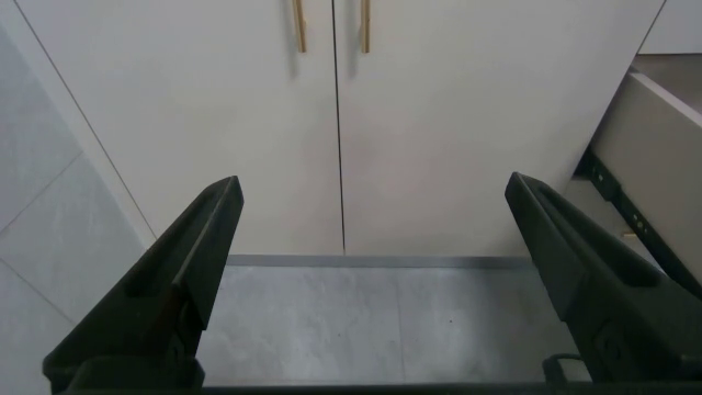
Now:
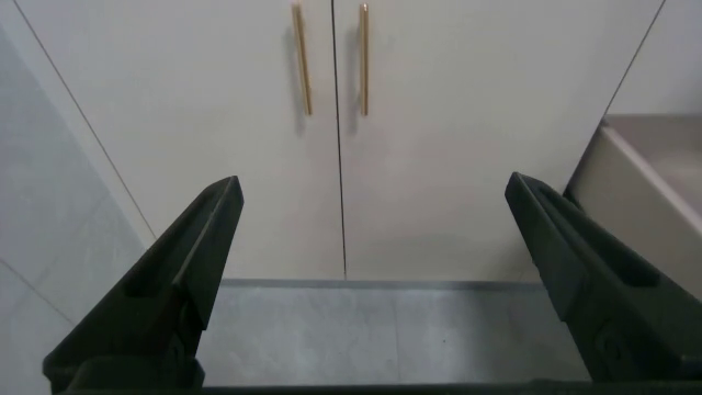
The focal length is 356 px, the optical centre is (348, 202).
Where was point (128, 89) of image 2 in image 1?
[100, 25]
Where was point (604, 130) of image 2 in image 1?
[634, 76]
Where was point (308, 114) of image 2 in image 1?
[302, 54]
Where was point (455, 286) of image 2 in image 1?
[460, 264]
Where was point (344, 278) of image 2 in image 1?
[343, 253]
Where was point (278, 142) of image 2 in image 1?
[269, 91]
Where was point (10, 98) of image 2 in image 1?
out of view
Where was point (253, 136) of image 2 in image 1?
[242, 84]
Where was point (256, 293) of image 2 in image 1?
[248, 272]
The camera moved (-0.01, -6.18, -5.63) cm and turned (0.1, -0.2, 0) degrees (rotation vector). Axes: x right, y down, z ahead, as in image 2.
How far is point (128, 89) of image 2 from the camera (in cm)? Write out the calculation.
In image 1: (100, 25)
Lens distortion: small
Without the rotation = (100, 25) rotated by (-0.1, 0.2, 0) degrees = (102, 26)
Disparity in y = 26 - 89 = -63 px
Pixels from centre = 26 - 202 = -176 px
Depth = (focal length * move down - pixels from centre * move ahead) / disparity = (356 * (-6.18) - (-176) * (-5.63)) / (-63) = (-2200.08 - 990.88) / (-63) = -3190.96 / (-63) = 50.7 cm
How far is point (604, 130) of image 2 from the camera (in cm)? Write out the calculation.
In image 1: (634, 76)
Lens distortion: too large to triangulate
Estimated depth ~ 54.6 cm
